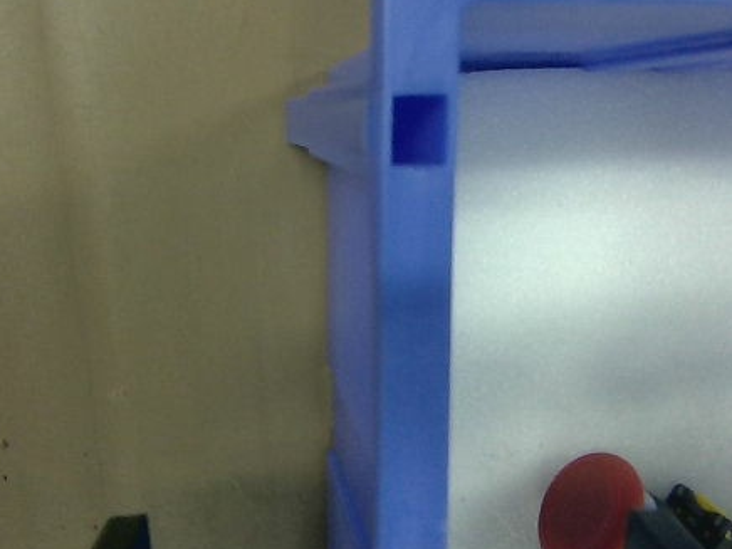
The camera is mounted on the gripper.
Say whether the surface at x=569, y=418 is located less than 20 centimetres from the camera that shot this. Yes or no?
no
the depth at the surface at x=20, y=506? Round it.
25 centimetres
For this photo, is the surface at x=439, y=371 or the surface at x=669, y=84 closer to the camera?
the surface at x=439, y=371
